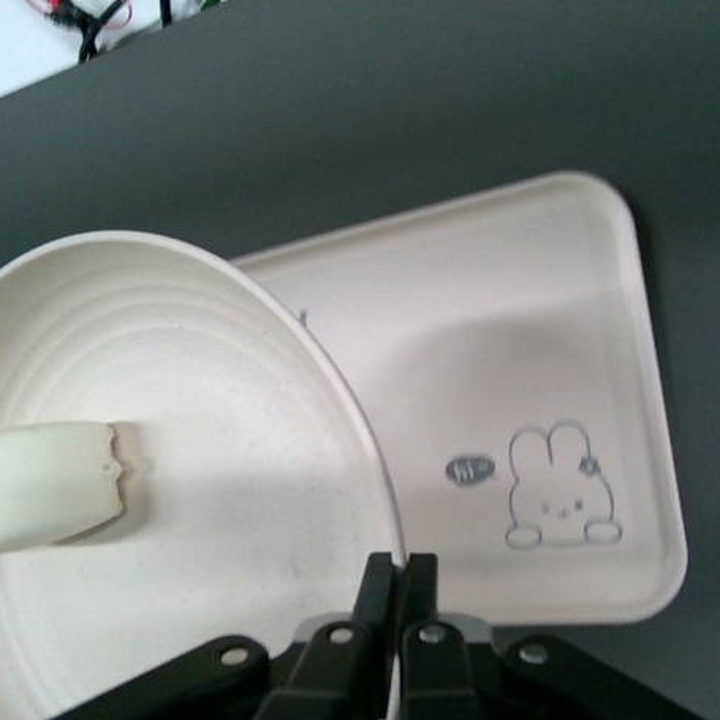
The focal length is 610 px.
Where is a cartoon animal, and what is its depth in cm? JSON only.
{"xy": [559, 489], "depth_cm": 31.2}
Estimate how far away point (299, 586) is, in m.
0.19
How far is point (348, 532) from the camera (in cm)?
18.4
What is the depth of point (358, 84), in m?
0.35
